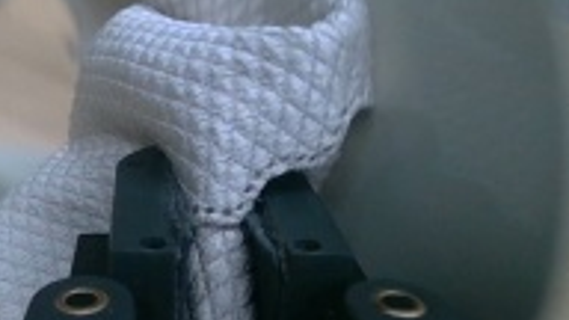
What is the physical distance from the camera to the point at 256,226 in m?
0.088

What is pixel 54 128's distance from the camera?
0.250 meters

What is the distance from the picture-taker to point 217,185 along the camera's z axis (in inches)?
3.57

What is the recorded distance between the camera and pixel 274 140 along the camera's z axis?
0.094 metres

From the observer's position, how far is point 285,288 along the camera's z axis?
0.257 ft

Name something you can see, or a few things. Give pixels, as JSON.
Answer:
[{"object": "white cloth", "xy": [220, 78]}]

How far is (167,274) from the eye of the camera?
0.075 m

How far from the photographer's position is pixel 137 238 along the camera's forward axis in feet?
0.253

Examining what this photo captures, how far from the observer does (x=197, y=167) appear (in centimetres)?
9.2
